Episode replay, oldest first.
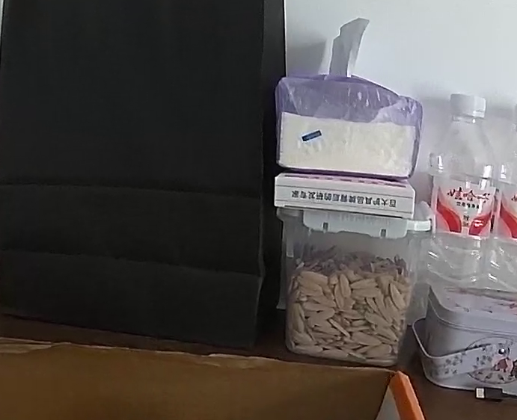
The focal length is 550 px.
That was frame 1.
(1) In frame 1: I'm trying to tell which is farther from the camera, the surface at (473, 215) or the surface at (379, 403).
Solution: the surface at (473, 215)
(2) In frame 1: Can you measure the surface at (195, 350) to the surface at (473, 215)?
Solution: 26.4 cm
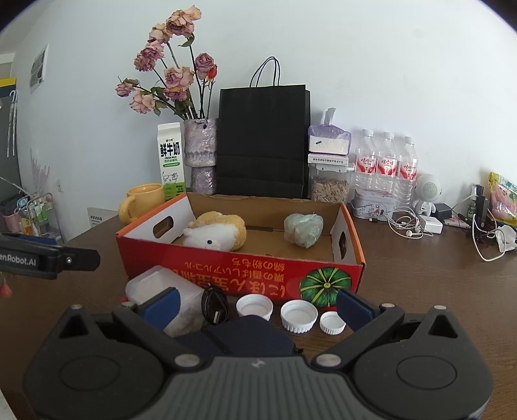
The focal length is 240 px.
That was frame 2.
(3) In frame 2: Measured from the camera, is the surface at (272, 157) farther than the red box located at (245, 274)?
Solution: yes
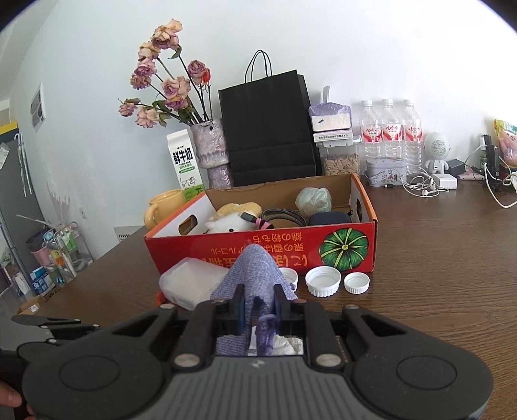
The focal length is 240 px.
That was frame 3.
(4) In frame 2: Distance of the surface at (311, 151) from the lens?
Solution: 54.5 cm
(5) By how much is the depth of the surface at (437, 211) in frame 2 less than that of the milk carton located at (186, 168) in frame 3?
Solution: 15.1 cm
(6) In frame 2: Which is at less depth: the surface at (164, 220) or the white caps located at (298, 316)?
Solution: the white caps located at (298, 316)
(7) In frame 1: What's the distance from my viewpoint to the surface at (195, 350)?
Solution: 44.4 cm
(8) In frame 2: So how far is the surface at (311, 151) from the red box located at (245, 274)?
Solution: 39.2 cm
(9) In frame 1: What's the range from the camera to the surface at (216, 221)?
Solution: 43.8 cm
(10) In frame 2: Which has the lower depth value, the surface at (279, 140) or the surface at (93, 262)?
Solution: the surface at (93, 262)
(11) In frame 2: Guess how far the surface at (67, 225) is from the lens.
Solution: 134.5 cm
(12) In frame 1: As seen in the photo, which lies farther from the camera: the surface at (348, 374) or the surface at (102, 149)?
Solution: the surface at (102, 149)
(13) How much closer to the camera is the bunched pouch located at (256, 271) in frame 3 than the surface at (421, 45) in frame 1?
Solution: 35.0 cm
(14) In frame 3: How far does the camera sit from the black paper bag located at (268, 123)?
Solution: 60.5 cm
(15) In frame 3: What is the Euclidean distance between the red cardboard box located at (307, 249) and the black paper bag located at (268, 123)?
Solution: 45.7 cm
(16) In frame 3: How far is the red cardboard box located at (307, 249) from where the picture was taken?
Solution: 27.8 cm
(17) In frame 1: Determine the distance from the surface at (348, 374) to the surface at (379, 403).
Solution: 2.3 cm
